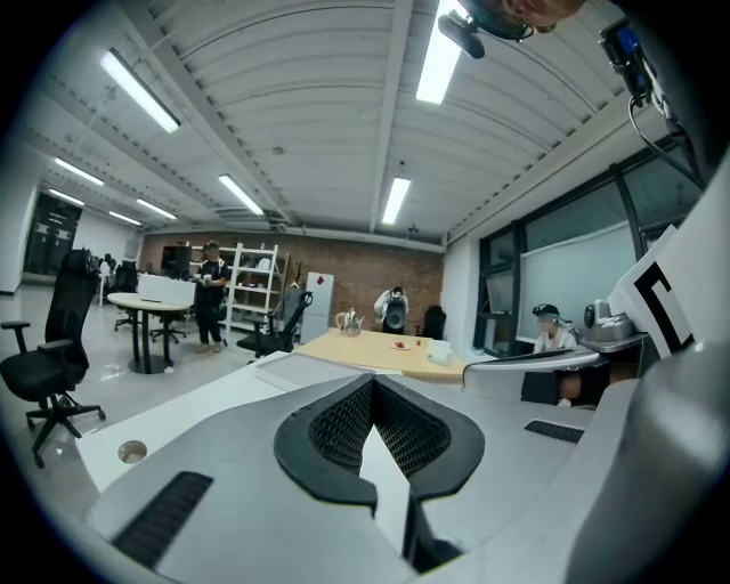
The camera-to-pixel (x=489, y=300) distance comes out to 2.87 m.
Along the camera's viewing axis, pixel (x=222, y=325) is 3.33 m out.
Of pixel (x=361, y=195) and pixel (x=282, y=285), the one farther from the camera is pixel (x=282, y=285).
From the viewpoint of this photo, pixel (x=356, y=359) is 0.85 m away.
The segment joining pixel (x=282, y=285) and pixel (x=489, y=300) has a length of 4.36 m.
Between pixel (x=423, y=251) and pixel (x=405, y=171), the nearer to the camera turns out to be pixel (x=405, y=171).
